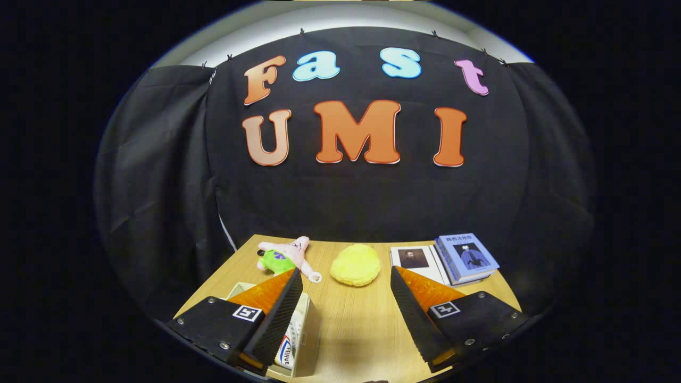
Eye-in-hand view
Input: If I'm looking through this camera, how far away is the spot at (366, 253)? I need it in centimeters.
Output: 54.8 centimeters.
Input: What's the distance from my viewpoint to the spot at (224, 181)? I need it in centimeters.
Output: 91.4 centimeters.
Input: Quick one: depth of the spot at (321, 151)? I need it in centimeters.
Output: 79.1 centimeters.
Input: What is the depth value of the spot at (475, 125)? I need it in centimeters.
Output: 60.5 centimeters.
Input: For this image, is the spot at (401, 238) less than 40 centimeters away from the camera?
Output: No.
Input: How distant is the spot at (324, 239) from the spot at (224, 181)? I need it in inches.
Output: 29.5 inches.
